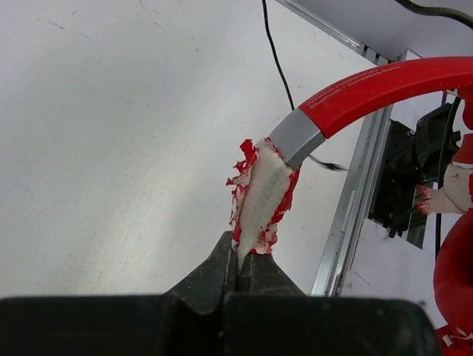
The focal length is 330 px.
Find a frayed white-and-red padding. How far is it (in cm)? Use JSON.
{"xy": [266, 182], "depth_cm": 10.8}
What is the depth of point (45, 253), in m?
0.36
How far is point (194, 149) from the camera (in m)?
0.45
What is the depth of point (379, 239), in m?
0.51
